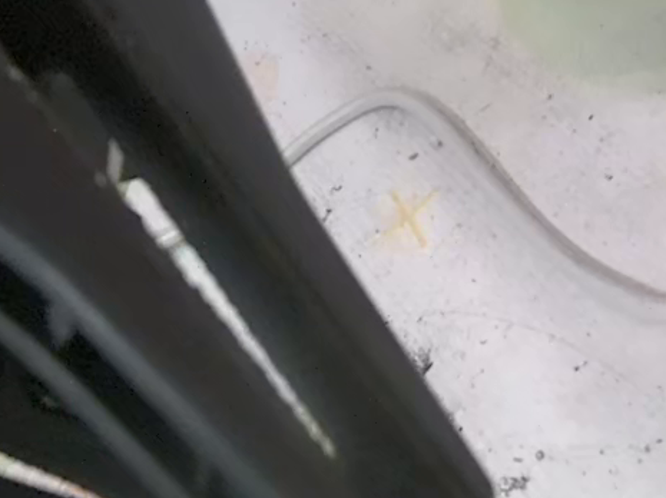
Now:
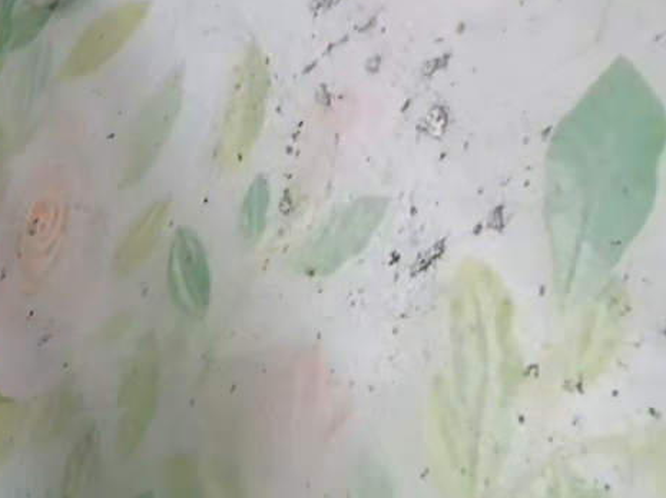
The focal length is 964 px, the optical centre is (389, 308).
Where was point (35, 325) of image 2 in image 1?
out of view
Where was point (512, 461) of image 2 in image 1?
out of view
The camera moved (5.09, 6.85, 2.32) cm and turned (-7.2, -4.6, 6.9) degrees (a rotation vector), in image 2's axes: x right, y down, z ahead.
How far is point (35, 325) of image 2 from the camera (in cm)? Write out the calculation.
Match in image 1: out of view, so can't triangulate
Estimated depth: about 36.8 cm
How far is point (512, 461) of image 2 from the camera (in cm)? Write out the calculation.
Match in image 1: out of view, so can't triangulate
Estimated depth: about 21.5 cm
